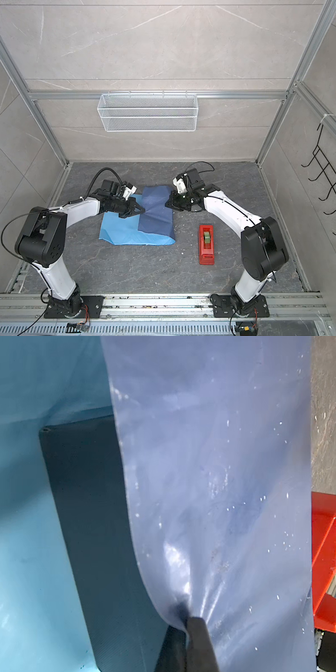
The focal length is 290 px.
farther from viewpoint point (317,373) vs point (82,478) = point (317,373)
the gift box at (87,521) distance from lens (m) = 0.117
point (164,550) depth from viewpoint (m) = 0.083
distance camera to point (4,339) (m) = 0.106
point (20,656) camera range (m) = 0.133
